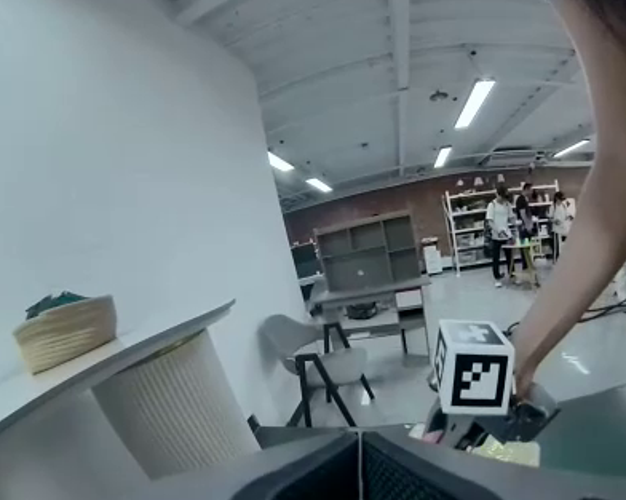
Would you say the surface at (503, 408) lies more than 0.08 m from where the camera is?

Yes

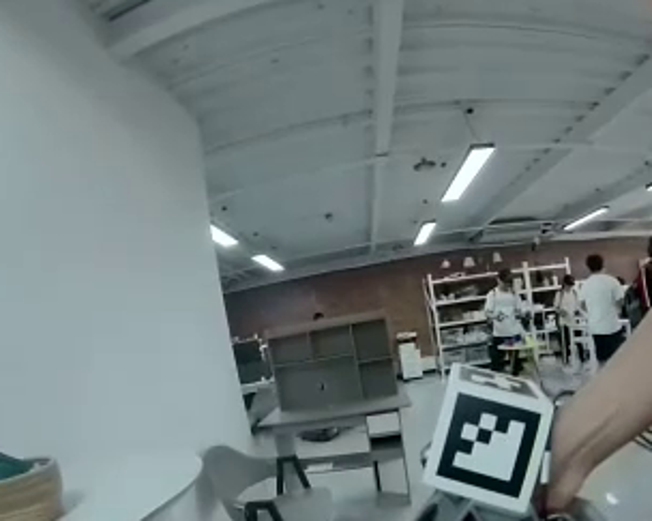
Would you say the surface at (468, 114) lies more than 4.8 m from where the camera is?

No

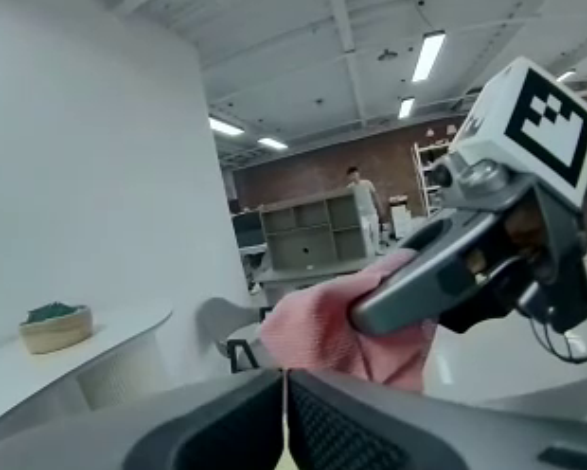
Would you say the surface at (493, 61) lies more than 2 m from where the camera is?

Yes

